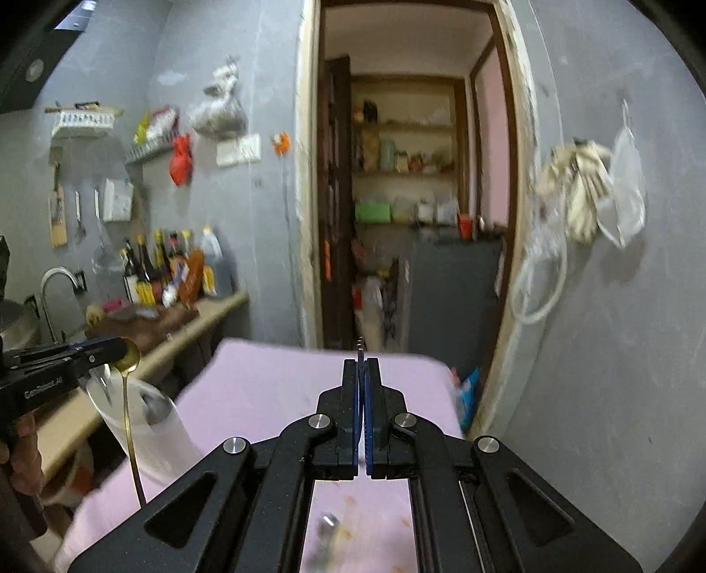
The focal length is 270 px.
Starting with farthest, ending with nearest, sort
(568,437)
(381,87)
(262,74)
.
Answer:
(381,87) > (262,74) > (568,437)

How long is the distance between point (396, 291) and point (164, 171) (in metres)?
1.559

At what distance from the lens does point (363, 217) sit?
189.8 centimetres

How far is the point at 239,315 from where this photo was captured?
962mm

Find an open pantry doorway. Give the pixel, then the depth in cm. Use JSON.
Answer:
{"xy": [410, 185], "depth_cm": 196.7}

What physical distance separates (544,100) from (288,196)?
0.909 meters

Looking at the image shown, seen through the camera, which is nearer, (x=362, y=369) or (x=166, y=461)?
(x=362, y=369)

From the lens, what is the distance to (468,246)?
1118 millimetres

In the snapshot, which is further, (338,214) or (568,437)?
(338,214)

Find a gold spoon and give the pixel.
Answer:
(127, 420)

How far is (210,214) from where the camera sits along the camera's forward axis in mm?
841

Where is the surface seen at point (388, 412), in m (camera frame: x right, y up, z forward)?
(0.011, -0.039, 0.086)

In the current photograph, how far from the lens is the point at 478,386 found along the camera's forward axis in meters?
1.075

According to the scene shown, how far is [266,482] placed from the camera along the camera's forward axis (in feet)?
0.172

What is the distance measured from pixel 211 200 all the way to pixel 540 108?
1154 mm

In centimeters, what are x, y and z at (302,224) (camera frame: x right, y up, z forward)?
(-16.3, 22.9, 82.4)

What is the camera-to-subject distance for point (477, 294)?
118.1cm

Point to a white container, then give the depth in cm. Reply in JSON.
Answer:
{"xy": [149, 427], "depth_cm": 19.6}

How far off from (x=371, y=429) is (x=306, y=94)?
91.5 cm

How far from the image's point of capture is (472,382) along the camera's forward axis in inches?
46.17
